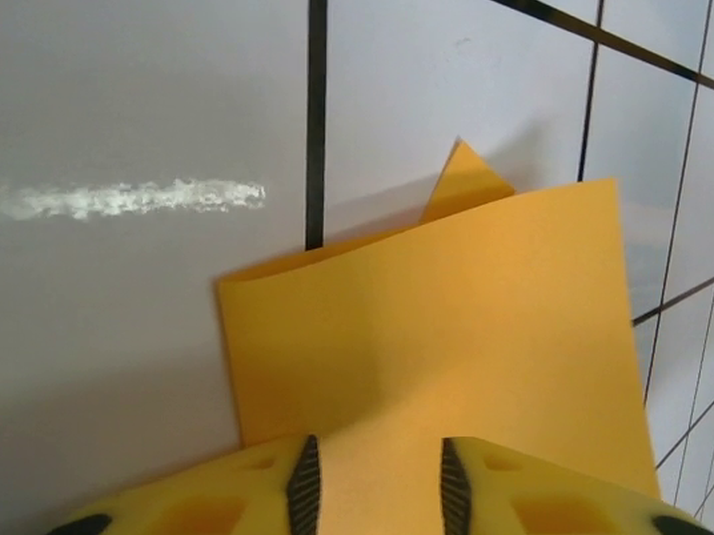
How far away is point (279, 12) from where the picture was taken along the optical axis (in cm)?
7.8

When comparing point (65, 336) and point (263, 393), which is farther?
point (263, 393)

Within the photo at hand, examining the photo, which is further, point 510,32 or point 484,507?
point 510,32

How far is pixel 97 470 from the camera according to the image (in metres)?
0.073

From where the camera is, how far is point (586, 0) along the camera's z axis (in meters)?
0.139

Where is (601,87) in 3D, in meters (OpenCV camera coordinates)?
(0.073, -0.054, 0.154)

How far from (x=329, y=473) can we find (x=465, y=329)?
0.043 m

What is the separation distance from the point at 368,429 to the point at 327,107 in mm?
61

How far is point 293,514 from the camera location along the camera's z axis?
7.2 cm

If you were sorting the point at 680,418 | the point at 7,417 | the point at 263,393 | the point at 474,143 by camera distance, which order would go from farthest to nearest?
the point at 680,418, the point at 474,143, the point at 263,393, the point at 7,417

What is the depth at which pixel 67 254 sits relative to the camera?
0.065m

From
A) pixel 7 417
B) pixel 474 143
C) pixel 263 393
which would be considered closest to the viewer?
pixel 7 417

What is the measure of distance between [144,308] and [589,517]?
0.213 feet

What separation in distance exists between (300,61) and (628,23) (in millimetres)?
127

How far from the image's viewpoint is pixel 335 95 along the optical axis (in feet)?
0.290

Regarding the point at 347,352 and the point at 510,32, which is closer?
the point at 347,352

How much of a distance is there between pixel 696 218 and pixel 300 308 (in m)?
0.237

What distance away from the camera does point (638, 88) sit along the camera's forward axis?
173 mm

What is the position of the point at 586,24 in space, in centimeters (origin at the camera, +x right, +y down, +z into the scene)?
(6.3, -6.7, 14.1)

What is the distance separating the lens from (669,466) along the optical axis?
0.305 m

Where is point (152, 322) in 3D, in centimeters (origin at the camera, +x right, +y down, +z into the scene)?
(-2.9, 0.8, 7.4)

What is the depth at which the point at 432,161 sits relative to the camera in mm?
108

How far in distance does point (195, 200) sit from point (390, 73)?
0.044 meters
